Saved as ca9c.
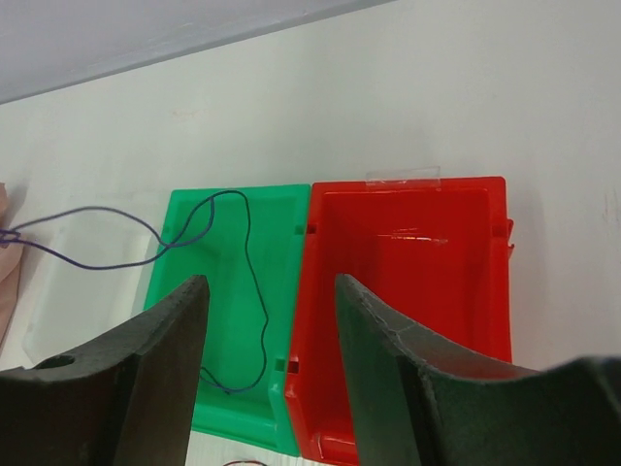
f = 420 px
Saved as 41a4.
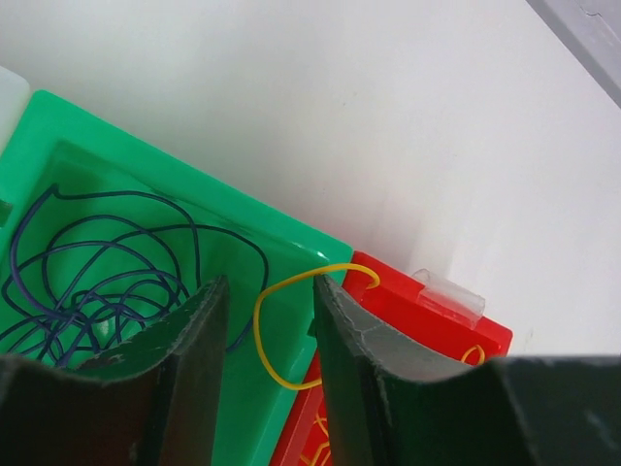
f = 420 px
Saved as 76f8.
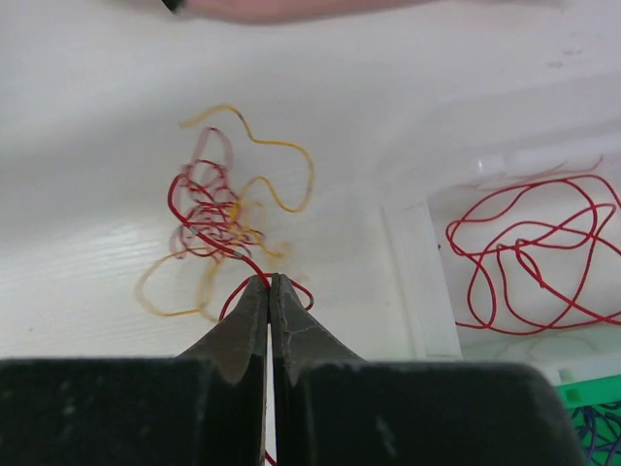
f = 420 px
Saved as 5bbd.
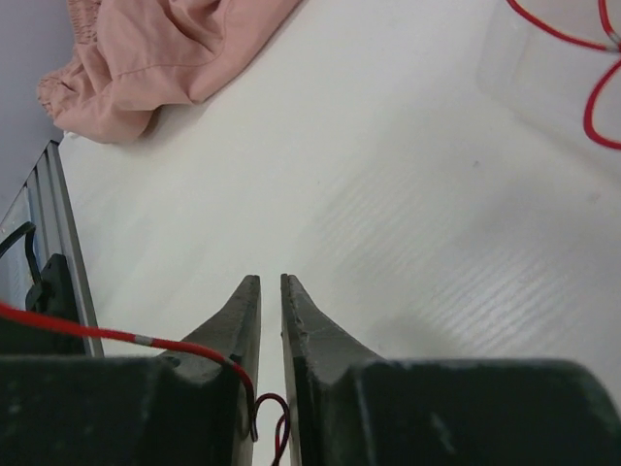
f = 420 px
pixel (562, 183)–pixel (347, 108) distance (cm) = 11
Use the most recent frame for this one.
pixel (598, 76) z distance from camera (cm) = 16
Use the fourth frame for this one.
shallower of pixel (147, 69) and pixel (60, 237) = pixel (147, 69)
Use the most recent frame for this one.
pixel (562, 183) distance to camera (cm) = 16
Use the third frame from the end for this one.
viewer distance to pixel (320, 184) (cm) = 25
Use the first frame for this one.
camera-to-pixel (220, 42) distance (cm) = 51
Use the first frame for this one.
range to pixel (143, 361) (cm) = 7
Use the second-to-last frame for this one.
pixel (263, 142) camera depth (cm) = 30
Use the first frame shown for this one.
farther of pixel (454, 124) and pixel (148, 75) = pixel (148, 75)
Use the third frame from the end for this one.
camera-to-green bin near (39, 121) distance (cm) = 11
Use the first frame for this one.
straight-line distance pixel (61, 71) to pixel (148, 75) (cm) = 17
